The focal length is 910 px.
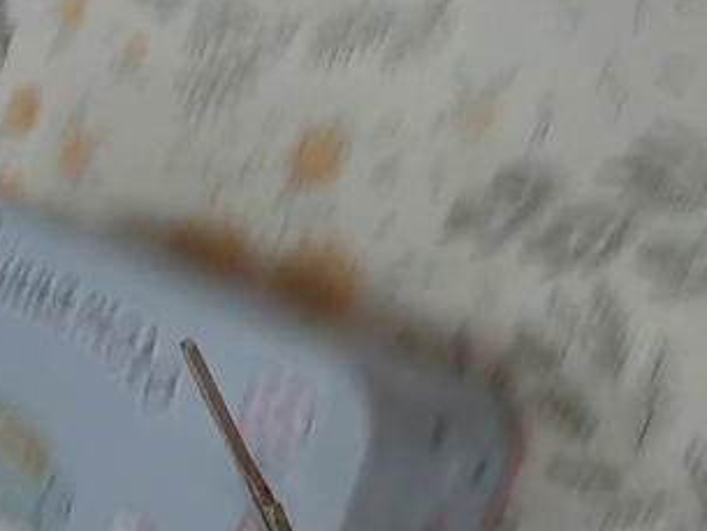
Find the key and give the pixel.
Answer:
[237, 448]

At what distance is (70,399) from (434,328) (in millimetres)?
91

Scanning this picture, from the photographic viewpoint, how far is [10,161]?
13.11 inches

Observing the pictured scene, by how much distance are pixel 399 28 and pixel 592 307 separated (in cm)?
9.5

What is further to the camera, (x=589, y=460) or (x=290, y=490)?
(x=589, y=460)

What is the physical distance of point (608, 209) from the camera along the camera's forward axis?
0.694ft

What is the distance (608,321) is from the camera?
8.15 inches

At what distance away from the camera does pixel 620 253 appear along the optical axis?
0.684 ft

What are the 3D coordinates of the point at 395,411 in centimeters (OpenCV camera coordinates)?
(0.7, 2.5, 15.4)

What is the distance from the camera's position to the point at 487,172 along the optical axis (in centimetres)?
22.9

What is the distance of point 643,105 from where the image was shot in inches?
8.32

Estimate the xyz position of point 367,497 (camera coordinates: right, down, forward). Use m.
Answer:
(0.002, 0.039, 0.152)

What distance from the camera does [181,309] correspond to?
0.573 feet

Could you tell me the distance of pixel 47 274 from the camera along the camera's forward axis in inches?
7.77

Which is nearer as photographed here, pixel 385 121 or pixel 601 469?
pixel 601 469

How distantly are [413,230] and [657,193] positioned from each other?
61mm

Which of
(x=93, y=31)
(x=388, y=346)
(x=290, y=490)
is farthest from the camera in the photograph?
(x=93, y=31)

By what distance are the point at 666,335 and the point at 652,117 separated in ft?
0.163
